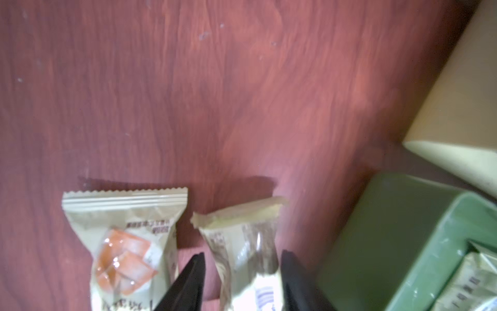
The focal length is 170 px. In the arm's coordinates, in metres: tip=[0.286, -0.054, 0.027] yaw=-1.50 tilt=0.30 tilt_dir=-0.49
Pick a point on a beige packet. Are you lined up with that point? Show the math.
Beige packet: pixel (123, 224)
Going straight down, the gripper lands at: (245, 255)
Offset right in the picture ≈ -0.060 m
Offset up in the picture ≈ 0.022 m
Picture right, in the arm's axes = (cos(yaw), sin(yaw)) = (cos(-1.50), sin(-1.50)) = (0.071, -0.997)
Picture up, in the arm's axes = (-sin(yaw), cos(yaw)) = (0.997, 0.071)
Move = offset right * picture right + offset up * picture up = -0.060 * (0.071, -0.997) + 0.022 * (0.997, 0.071) = (0.018, 0.061) m
Goal = tip + move = (0.286, -0.054) + (0.018, 0.061) = (0.304, 0.007) m
Distance to move = sqrt(0.018^2 + 0.061^2) = 0.064 m
Lined up (within 0.02 m)? 0.064 >= 0.02, so no
